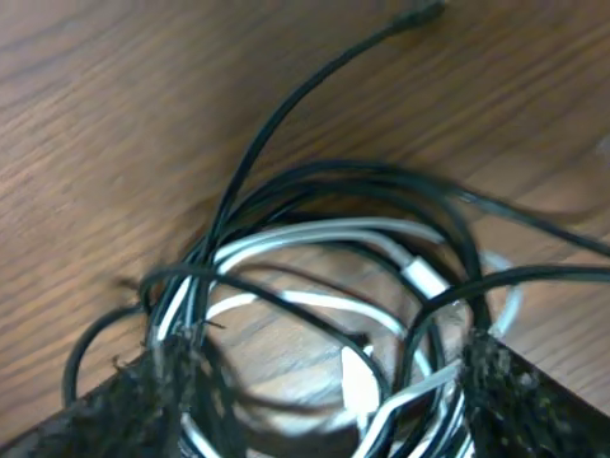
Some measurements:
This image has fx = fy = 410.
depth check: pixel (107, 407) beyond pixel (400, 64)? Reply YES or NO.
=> NO
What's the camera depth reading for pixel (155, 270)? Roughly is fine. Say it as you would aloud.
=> Eighteen centimetres
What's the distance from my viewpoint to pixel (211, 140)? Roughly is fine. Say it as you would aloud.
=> Eighteen centimetres
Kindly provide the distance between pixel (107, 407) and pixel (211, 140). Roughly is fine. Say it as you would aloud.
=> Thirteen centimetres
